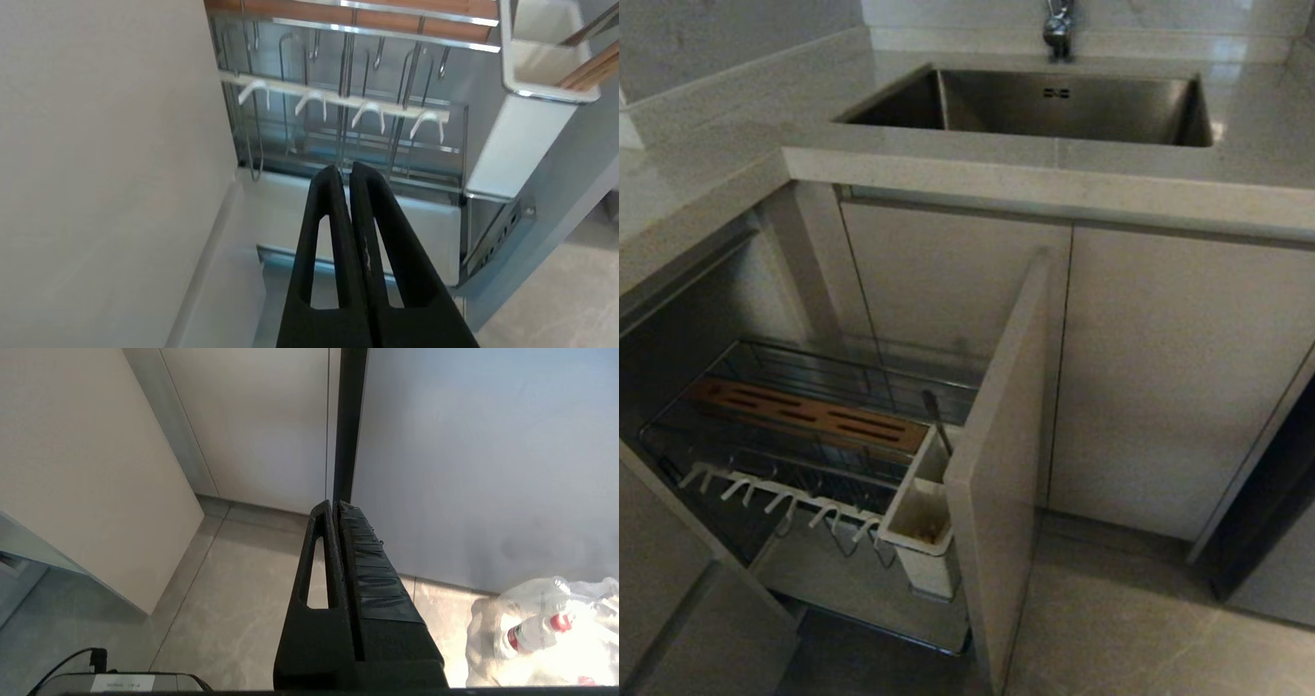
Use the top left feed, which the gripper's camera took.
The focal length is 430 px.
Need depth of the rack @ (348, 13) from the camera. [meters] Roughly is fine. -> Approx. 0.48 m
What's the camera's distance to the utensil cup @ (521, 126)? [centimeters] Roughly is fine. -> Approx. 42 cm
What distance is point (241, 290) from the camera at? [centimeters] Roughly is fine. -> Approx. 61 cm
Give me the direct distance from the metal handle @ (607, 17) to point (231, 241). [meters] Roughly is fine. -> Approx. 0.43 m
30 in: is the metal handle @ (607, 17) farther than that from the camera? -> No
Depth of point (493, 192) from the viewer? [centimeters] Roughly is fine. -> Approx. 50 cm
